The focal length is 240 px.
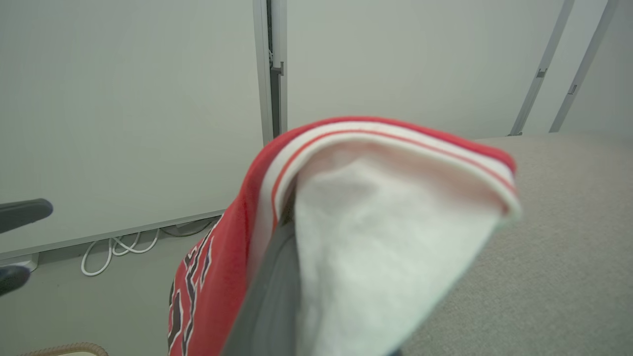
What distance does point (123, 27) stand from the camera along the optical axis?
0.458 meters

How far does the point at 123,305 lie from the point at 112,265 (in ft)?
0.505

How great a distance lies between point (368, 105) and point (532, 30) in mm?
727

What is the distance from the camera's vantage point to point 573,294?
0.218 meters

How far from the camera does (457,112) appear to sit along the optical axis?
922 mm

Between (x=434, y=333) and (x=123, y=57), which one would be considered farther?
(x=123, y=57)

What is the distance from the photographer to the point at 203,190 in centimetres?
69.2

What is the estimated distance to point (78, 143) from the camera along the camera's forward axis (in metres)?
0.523

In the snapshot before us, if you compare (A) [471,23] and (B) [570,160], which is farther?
(A) [471,23]

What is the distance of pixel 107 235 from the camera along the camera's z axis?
648 mm

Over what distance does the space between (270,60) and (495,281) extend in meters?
0.611

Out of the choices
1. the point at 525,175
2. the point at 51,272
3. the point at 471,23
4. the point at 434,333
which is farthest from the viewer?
the point at 471,23

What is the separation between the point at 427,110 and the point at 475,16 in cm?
31.6

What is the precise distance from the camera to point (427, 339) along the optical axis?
18.4cm

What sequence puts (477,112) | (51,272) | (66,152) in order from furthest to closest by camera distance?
(477,112), (51,272), (66,152)

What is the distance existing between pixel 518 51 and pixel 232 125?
3.529ft

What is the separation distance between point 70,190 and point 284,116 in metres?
0.556

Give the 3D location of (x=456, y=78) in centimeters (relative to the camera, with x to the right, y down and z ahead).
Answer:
(49.7, -34.3, 83.6)

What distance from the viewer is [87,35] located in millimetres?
442

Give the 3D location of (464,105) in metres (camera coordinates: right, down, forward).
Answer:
(0.575, -0.274, 0.919)

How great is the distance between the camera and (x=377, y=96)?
0.755 metres

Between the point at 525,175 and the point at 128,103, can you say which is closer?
the point at 525,175

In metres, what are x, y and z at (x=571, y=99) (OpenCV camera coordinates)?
(1.094, -0.328, 0.971)
